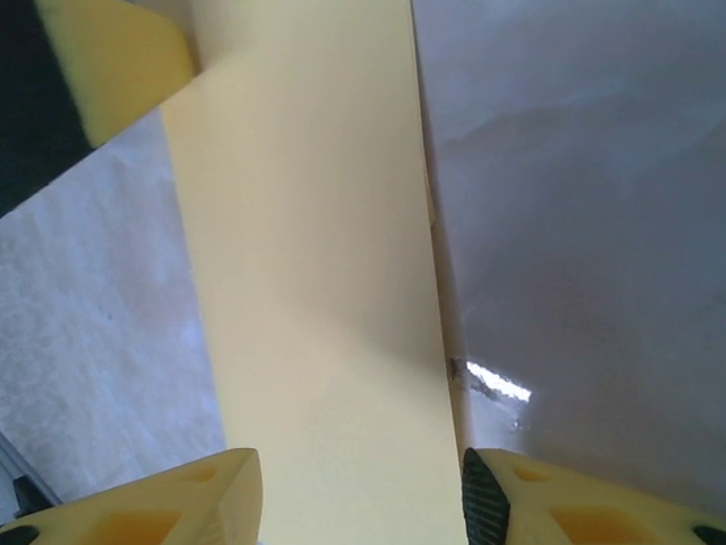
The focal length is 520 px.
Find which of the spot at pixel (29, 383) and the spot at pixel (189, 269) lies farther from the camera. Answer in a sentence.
Of the pair the spot at pixel (29, 383) and the spot at pixel (189, 269), the one farther out is the spot at pixel (29, 383).
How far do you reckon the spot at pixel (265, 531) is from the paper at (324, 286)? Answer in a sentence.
In the real scene, the spot at pixel (265, 531) and the paper at (324, 286) are separated by 4.0 in, point to point.
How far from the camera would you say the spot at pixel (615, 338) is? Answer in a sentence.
The spot at pixel (615, 338) is at a depth of 3.2 in.
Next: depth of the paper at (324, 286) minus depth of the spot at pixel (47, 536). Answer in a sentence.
Relative to the spot at pixel (47, 536), the paper at (324, 286) is further back by 2.5 in.
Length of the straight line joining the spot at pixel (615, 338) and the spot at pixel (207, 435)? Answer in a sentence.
A string stretched from the spot at pixel (615, 338) to the spot at pixel (207, 435) would measure 6.0 in.
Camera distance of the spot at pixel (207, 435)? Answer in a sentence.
The camera sees the spot at pixel (207, 435) at a depth of 7.4 in.
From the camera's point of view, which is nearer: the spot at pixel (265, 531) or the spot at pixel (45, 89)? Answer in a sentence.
Of the spot at pixel (265, 531) and the spot at pixel (45, 89), nearest the camera position is the spot at pixel (45, 89).
